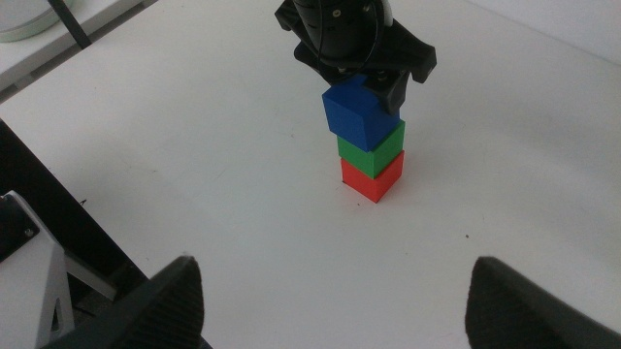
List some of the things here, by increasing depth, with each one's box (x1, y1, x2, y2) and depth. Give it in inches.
1. green cube: [338, 120, 405, 178]; 17.2 in
2. red cube: [341, 150, 405, 203]; 18.8 in

